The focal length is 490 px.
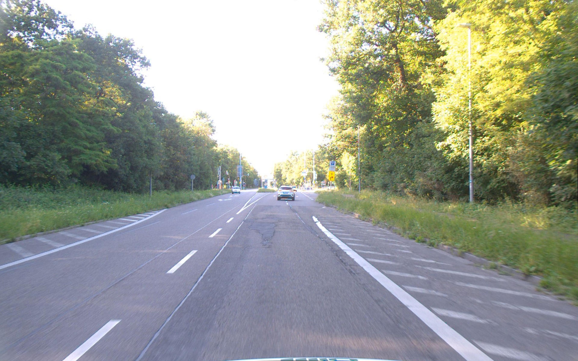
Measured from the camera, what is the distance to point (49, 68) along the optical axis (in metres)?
36.6

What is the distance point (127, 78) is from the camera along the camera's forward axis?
49.3m

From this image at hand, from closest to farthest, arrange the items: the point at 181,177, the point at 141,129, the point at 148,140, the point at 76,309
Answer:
the point at 76,309, the point at 141,129, the point at 148,140, the point at 181,177

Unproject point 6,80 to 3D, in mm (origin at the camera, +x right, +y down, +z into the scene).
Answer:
(-21883, -7027, 36977)

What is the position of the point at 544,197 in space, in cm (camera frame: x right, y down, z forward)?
(975, 74, 1893)

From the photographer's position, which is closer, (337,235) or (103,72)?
(337,235)

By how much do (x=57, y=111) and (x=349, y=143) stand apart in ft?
127

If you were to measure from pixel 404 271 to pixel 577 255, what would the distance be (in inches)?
115

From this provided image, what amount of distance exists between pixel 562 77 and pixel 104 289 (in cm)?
1182

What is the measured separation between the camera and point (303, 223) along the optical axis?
69.0 feet

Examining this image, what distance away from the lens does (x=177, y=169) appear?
2968 inches

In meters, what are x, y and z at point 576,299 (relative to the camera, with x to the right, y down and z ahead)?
(4.05, 1.66, 6.95)

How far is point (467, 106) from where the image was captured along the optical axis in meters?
23.3

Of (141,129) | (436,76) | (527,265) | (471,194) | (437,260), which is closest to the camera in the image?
(527,265)

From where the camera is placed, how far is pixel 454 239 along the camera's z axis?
12.9 metres

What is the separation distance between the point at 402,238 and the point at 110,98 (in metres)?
36.3

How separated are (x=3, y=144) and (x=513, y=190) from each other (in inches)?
1112

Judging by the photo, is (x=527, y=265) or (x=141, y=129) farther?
(x=141, y=129)

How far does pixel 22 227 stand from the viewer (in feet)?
55.3

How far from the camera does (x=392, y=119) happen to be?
35718 mm

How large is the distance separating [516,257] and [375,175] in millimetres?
39705

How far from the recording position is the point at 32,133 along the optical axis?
33.6m

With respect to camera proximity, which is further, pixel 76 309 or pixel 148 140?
pixel 148 140
